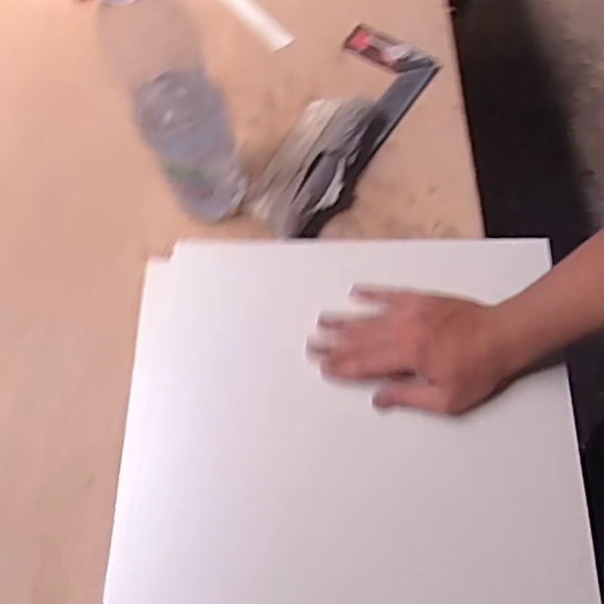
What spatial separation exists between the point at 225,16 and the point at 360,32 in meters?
0.183

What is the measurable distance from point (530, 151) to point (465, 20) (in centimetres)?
47.1

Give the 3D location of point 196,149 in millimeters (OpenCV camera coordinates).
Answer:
(-99, -149, 647)

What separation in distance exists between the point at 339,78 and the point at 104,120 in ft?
0.947

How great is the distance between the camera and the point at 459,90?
80.0 cm

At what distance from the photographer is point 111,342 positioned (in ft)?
2.393

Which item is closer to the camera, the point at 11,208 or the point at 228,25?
the point at 11,208

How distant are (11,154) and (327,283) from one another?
1.327 ft

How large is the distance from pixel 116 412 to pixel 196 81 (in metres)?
0.335

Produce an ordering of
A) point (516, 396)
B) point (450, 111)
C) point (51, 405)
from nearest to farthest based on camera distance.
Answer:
point (516, 396) < point (51, 405) < point (450, 111)

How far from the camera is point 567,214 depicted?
5.481 feet

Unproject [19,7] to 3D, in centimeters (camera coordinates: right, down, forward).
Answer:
(-36.9, -39.4, 90.0)

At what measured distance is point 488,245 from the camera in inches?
25.22

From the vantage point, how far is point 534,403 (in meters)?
0.589

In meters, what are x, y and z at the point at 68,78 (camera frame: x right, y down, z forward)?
(-0.280, -0.276, 0.831)

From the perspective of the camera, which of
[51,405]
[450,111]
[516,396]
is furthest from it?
[450,111]

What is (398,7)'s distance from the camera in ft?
2.873

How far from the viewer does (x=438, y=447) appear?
0.636 metres

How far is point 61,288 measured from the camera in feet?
2.438

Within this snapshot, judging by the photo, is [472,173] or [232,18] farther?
[232,18]

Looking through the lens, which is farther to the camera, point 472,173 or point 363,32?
point 363,32

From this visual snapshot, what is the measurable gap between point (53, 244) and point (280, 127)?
29.5cm

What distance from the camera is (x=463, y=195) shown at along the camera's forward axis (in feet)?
2.419
